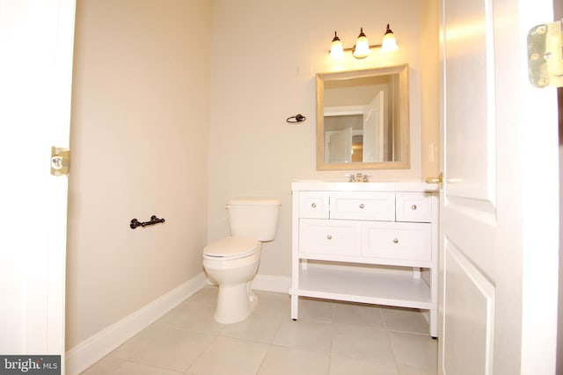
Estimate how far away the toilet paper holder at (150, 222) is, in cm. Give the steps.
Endpoints: (129, 224), (164, 218)
Actual size ~ 23.0 cm
Apparent size = sqrt((164 - 129)**2 + (224 - 218)**2) = 36 px
Focal length ~ 230 px
Depth = focal length * actual size / apparent size = 230 * 23.0 / 36 = 146.9 cm
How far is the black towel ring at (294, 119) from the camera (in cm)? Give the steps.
Endpoints: (285, 121), (306, 117)
Actual size ~ 18.0 cm
Apparent size = sqrt((306 - 285)**2 + (121 - 117)**2) = 21 px
Depth = focal length * actual size / apparent size = 230 * 18.0 / 21 = 197.1 cm
